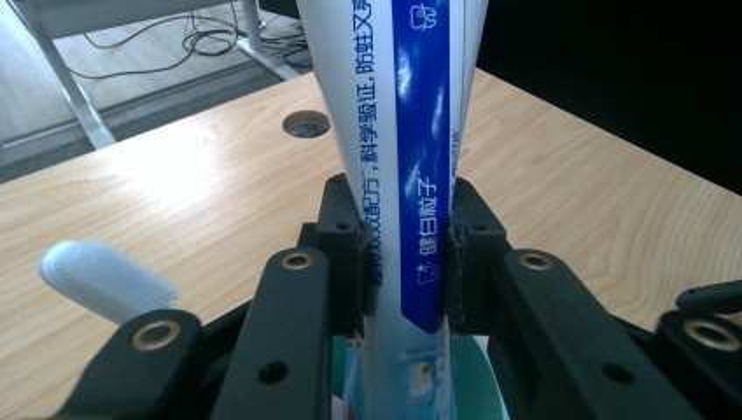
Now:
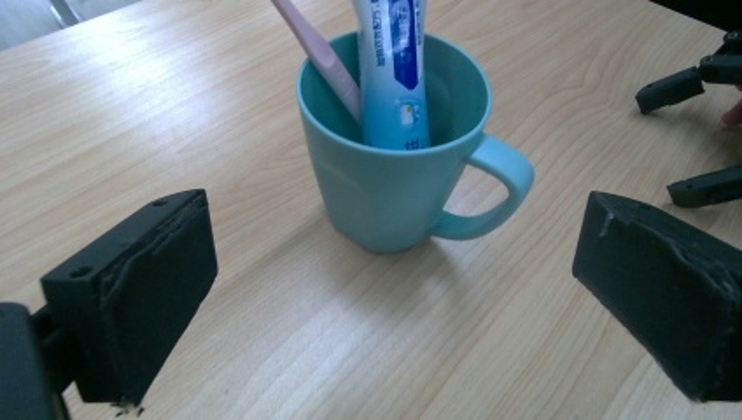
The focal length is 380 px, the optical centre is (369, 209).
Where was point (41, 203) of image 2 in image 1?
out of view
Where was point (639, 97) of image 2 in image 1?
[681, 302]
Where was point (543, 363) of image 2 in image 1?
out of view
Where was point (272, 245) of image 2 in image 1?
out of view
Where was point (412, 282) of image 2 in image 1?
out of view
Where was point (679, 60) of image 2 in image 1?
[711, 239]
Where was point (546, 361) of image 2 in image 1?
out of view
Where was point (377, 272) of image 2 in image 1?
out of view
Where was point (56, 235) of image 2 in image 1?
out of view
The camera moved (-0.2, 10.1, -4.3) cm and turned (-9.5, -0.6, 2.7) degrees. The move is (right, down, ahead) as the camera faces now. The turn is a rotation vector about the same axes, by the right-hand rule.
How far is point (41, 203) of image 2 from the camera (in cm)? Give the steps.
In image 1: out of view, so can't triangulate
Depth by eye ~ 24.7 cm
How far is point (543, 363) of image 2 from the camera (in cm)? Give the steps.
In image 1: out of view, so can't triangulate
Depth by eye ~ 20.2 cm
